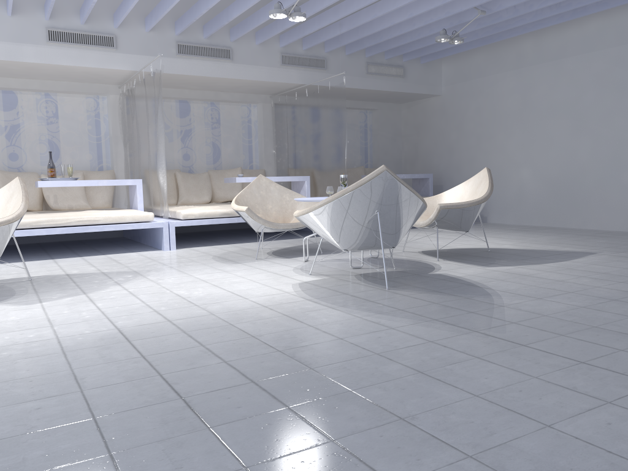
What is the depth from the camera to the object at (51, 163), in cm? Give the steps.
Opposite edges: (50, 150), (52, 177)
Real size parallel to the image plane: about 29.5 cm
Size in pixels = sqrt((52 - 50)^2 + (177 - 150)^2) = 27 px
Focal length: about 540 px
Distance = focal length * real size / size in pixels = 540 * 29.5 / 27 = 590.0 cm
